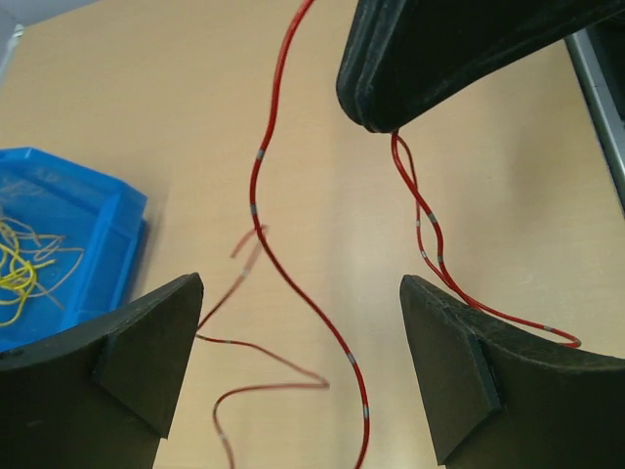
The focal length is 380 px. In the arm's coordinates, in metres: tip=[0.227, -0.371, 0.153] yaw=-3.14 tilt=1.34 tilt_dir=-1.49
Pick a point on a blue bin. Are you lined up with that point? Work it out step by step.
Blue bin: pixel (53, 194)
Where the gripper would land if it went straight down: (373, 340)
Offset right in the picture ≈ -0.269 m
Offset up in the picture ≈ 0.134 m
Picture right, in the arm's axes = (cos(yaw), sin(yaw)) = (cos(-3.14), sin(-3.14)) = (-1.000, -0.002)
Picture up, in the arm's axes = (-sin(yaw), cos(yaw)) = (0.002, -1.000)
Move = offset right × picture right + offset up × picture up = -0.269 × (-1.000, -0.002) + 0.134 × (0.002, -1.000) = (0.269, -0.133) m
New position = tip + move = (0.227, -0.371) + (0.269, -0.133) = (0.496, -0.504) m
Length of the move = √(0.269² + (-0.133)²) = 0.300 m
Lined up (within 0.02 m)? 0.300 ≥ 0.02, so no
